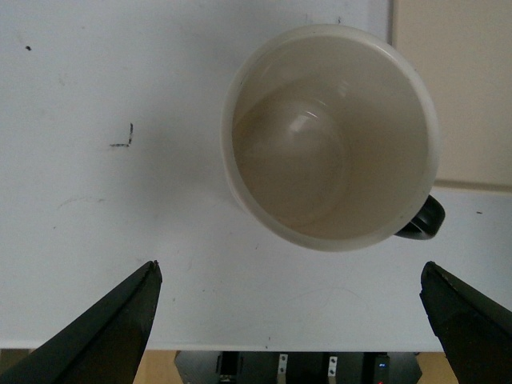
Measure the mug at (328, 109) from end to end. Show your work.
Actual span ≈ 9.4 cm
Endpoints: (323, 25), (337, 250)
Apparent span = √((337 − 323)² + (250 − 25)²) = 225 px
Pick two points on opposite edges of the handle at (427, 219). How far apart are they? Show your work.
Actual span ≈ 2.2 cm
Endpoints: (411, 238), (441, 204)
Apparent span = √((441 − 411)² + (238 − 204)²) = 45 px
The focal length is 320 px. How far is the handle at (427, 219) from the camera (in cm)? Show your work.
Depth = focal length × actual span / apparent span = 320 × 2.2 / 45 = 15.6 cm
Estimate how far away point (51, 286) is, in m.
0.194
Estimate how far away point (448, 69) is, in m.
0.238
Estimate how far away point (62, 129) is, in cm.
19.9
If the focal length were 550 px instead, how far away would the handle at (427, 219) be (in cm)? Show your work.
Depth = focal length × actual span / apparent span = 550 × 2.2 / 45 = 26.9 cm
